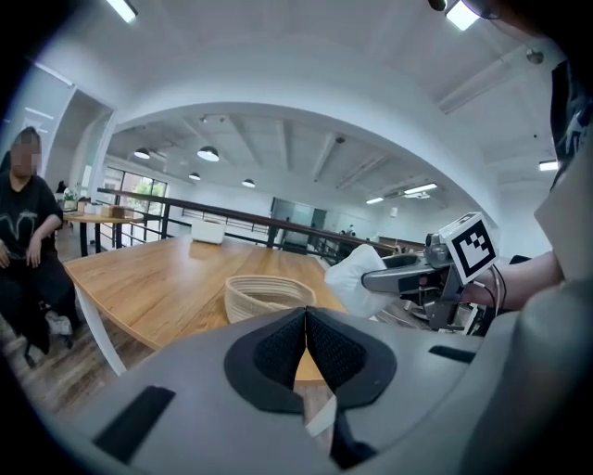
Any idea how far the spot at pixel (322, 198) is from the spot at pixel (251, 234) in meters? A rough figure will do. The segment joining the spot at pixel (322, 198) and the spot at pixel (251, 234) has a length of 3.7 metres.
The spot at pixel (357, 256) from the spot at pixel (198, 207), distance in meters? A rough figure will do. distance from the spot at pixel (357, 256) to the spot at pixel (198, 207) is roughly 1.6 metres
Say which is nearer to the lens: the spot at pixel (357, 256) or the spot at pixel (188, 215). Between the spot at pixel (357, 256) and the spot at pixel (188, 215), the one more in the foreground is the spot at pixel (357, 256).
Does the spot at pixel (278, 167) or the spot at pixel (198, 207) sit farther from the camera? Between the spot at pixel (278, 167) and the spot at pixel (198, 207), the one lying at greater depth is the spot at pixel (278, 167).
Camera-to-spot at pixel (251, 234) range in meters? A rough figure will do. The picture puts the spot at pixel (251, 234) at a depth of 6.4 metres.
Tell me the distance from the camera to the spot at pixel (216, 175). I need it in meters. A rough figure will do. Relative to the camera, the spot at pixel (216, 175) sits at a depth of 5.7 metres.
